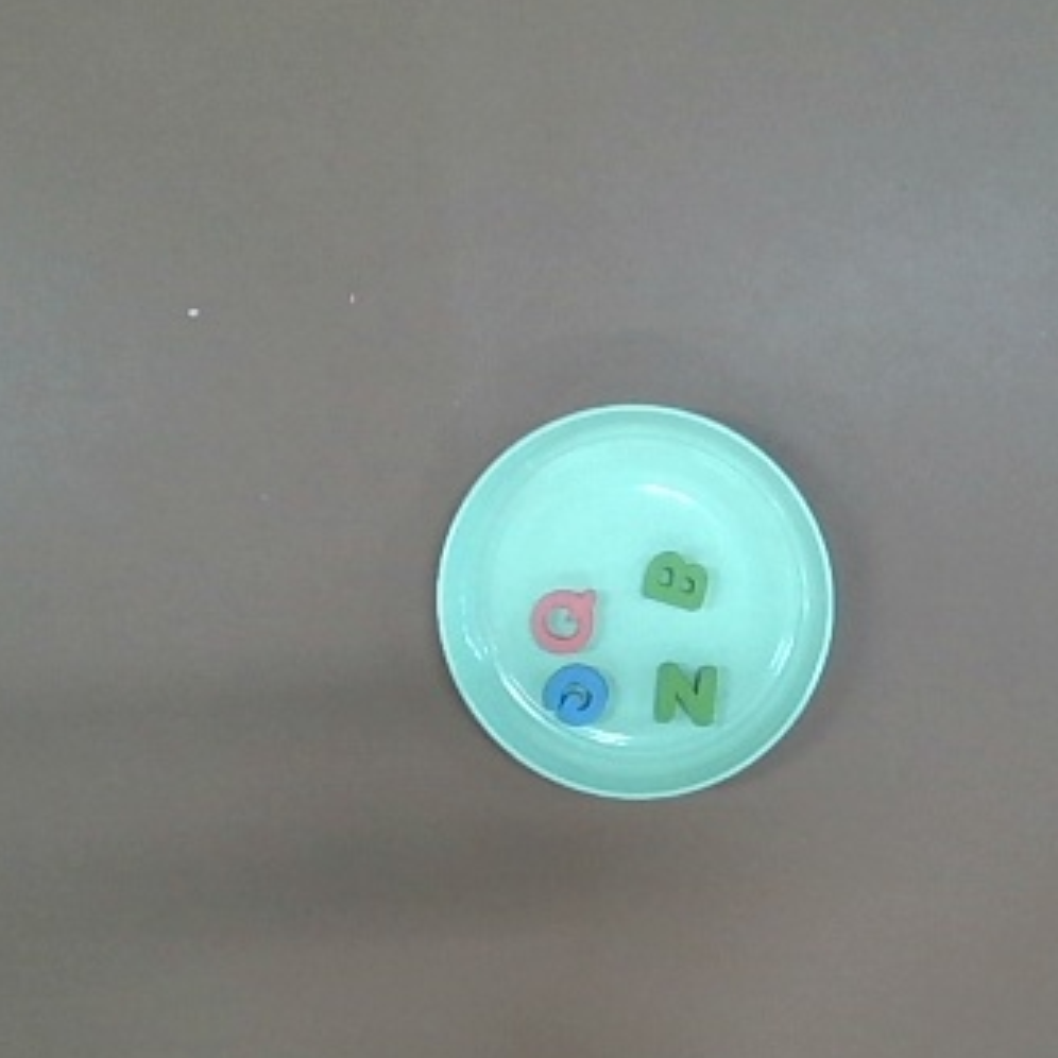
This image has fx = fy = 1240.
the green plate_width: 19.8 cm
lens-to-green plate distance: 63.3 cm
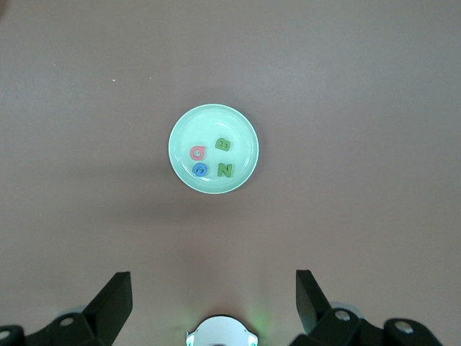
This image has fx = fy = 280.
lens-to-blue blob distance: 63.7 cm
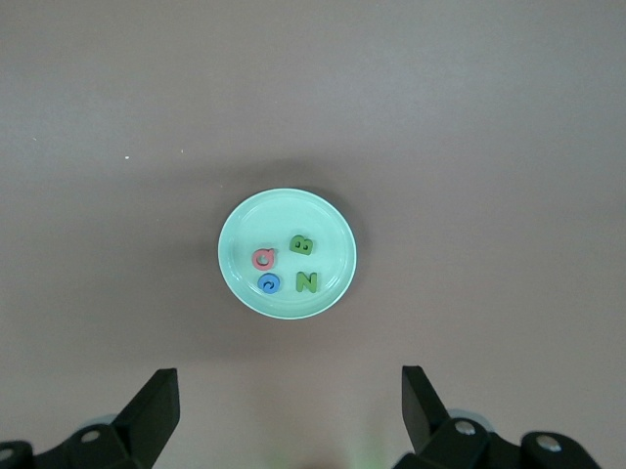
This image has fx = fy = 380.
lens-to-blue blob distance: 57.1 cm
